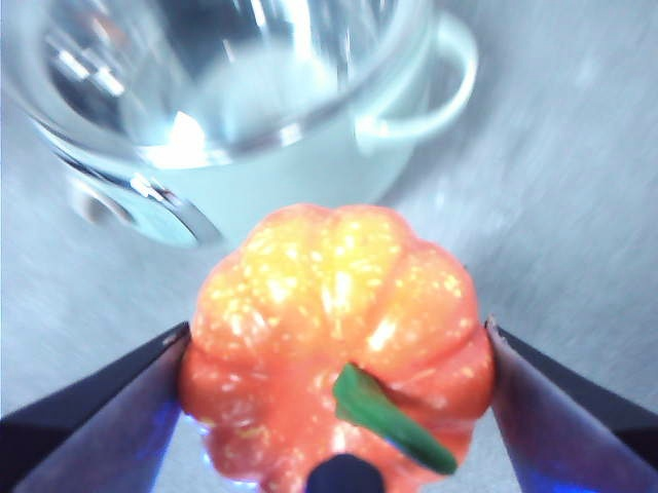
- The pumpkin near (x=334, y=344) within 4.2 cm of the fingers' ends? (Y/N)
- Y
